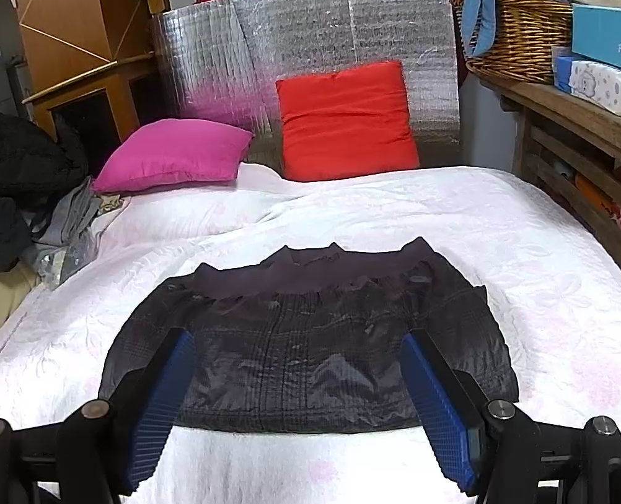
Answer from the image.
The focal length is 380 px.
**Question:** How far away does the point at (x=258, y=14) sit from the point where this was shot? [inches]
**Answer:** roughly 41.3 inches

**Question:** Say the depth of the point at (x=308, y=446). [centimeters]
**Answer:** roughly 39.4 centimeters

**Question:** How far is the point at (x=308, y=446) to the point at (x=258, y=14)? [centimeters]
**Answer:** roughly 119.6 centimeters

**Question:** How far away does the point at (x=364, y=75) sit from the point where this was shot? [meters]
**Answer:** roughly 1.109 meters

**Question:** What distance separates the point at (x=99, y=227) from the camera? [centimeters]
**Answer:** roughly 90.6 centimeters

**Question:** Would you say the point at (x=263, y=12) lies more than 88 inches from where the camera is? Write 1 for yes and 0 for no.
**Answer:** 0

